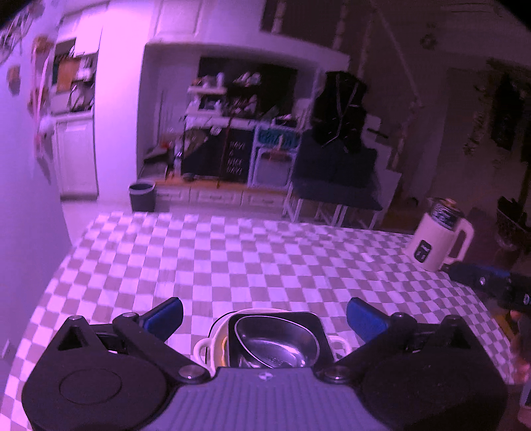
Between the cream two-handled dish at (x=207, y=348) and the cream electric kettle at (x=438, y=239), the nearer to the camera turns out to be the cream two-handled dish.
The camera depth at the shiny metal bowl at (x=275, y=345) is 33.2 centimeters.
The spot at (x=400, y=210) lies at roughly 269.5 centimeters from the camera.
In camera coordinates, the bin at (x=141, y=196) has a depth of 186.4 centimeters.
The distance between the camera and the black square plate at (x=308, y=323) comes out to 33.9 centimeters.
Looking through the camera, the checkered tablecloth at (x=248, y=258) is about 58.8 centimeters away.
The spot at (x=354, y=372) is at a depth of 5.9 centimeters.
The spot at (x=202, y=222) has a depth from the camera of 68.2 centimeters.
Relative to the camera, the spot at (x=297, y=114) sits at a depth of 207.9 centimeters.
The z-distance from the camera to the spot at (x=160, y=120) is 211.2 centimeters.
